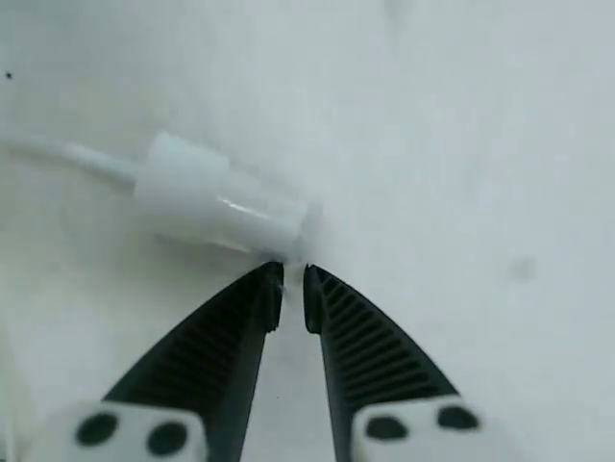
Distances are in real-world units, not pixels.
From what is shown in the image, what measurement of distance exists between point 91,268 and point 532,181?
140mm

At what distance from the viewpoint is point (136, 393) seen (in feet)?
0.275

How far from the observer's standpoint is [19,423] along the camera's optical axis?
17.0 cm

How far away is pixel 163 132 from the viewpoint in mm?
124

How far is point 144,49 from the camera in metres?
0.115

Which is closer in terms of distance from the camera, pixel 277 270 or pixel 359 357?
pixel 359 357

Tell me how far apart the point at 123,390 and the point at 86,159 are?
7.4 centimetres

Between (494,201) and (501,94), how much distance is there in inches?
1.19

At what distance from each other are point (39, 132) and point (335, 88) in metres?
0.086

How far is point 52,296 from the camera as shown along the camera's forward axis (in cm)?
14.6

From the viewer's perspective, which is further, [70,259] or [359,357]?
[70,259]

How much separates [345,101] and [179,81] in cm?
4.6

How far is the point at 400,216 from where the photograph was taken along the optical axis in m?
0.132

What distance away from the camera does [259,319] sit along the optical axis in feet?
0.377

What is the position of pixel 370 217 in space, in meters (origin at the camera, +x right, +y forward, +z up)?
(0.016, 0.133, 0.004)

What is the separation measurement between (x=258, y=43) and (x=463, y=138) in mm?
62

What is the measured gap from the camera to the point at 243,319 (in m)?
0.108

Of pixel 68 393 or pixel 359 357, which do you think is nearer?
pixel 359 357

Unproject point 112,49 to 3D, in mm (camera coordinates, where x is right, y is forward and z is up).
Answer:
(-54, 116, 48)

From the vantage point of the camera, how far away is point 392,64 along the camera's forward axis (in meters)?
0.117

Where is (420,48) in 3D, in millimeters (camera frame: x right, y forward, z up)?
(27, 115, 48)
